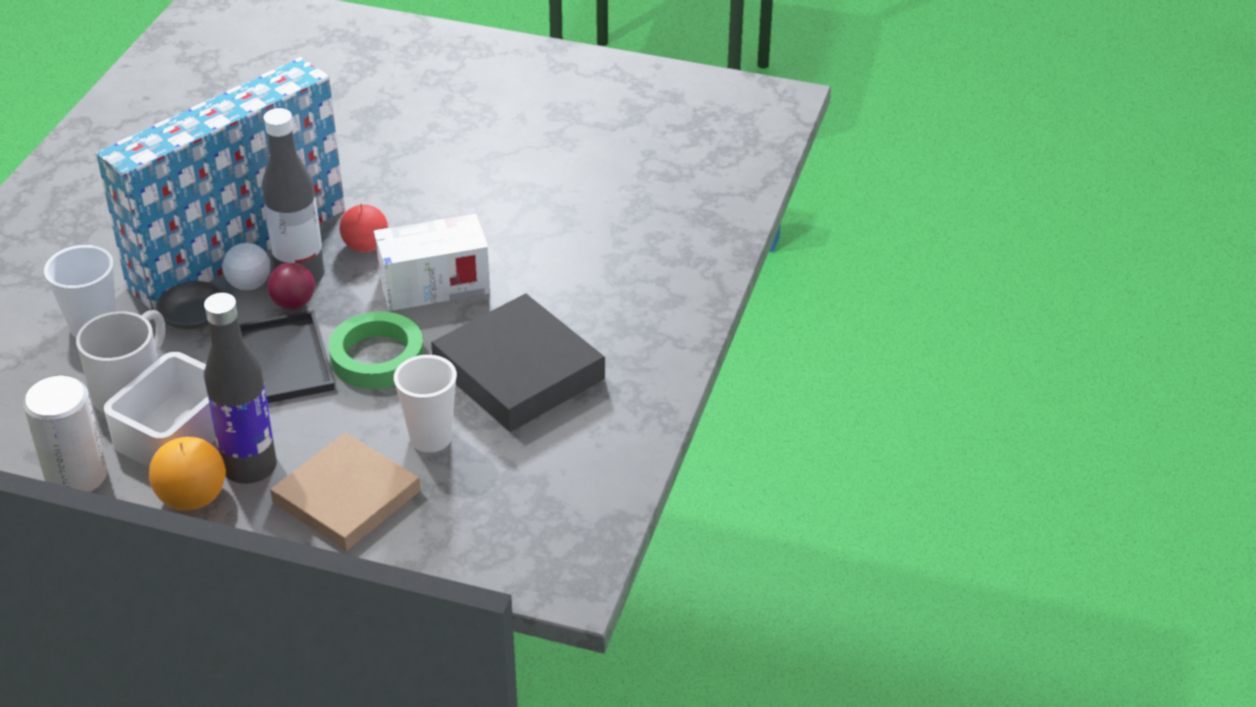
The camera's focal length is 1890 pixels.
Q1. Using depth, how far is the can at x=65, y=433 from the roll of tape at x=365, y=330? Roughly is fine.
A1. Around 0.4 metres.

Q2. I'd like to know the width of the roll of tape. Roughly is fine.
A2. Around 0.1 metres.

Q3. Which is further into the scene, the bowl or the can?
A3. The bowl.

